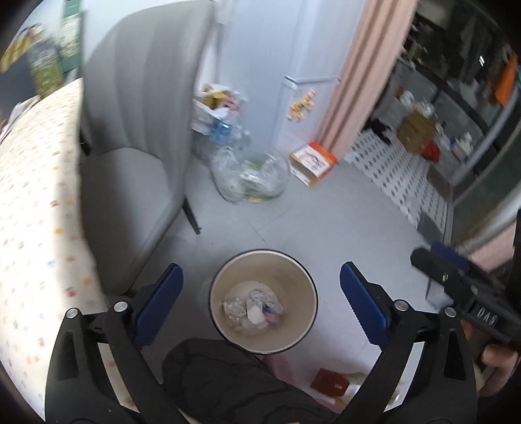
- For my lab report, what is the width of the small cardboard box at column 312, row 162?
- Roughly 231 millimetres.
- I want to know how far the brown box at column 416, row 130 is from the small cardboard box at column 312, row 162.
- Roughly 1740 millimetres.
